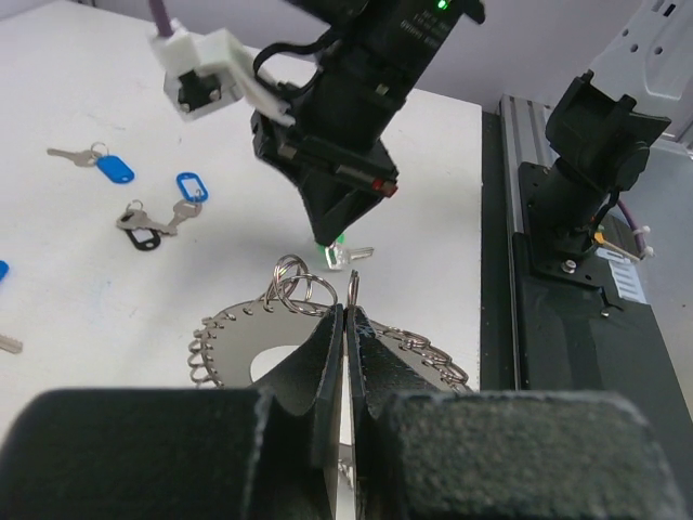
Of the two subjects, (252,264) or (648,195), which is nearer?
(252,264)

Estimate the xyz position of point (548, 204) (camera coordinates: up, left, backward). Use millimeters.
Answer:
(66, -210, -446)

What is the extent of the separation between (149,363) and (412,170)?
349 millimetres

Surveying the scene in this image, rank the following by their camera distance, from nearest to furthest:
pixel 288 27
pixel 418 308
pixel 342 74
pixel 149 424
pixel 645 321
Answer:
1. pixel 149 424
2. pixel 342 74
3. pixel 418 308
4. pixel 645 321
5. pixel 288 27

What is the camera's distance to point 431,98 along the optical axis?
2.107 ft

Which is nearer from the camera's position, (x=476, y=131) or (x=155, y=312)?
(x=155, y=312)

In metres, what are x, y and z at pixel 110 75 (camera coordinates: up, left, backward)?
(0.246, 0.307, -0.541)

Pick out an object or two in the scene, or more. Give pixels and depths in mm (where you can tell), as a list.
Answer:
- keyring (234, 346)
- black tag (142, 236): 367 mm

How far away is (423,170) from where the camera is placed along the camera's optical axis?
0.507m

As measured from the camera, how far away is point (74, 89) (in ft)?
1.663

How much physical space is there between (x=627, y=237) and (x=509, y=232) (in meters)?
0.144

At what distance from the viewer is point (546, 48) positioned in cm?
62.9

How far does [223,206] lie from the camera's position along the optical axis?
411mm

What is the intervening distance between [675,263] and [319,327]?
497 millimetres

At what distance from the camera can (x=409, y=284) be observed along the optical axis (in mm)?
381

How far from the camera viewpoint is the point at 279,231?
0.400 metres

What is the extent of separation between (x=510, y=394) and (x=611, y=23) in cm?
74.9

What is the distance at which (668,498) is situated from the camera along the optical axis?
2.9cm
